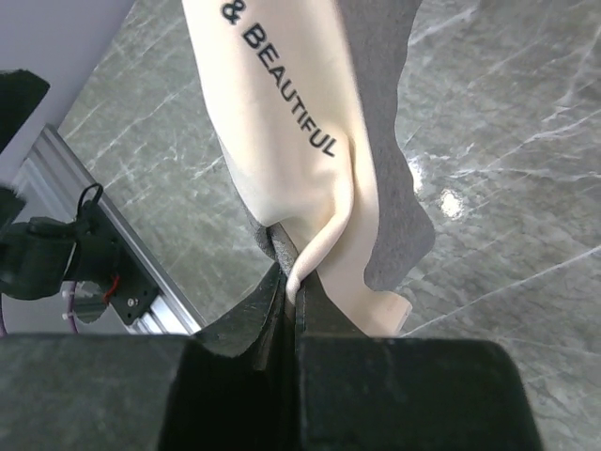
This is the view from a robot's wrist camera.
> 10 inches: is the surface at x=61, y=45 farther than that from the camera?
yes
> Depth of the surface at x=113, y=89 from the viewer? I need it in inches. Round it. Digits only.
23
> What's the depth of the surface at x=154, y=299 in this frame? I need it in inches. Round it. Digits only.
19
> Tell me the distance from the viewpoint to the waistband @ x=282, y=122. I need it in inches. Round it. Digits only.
5
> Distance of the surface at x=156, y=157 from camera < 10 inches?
no
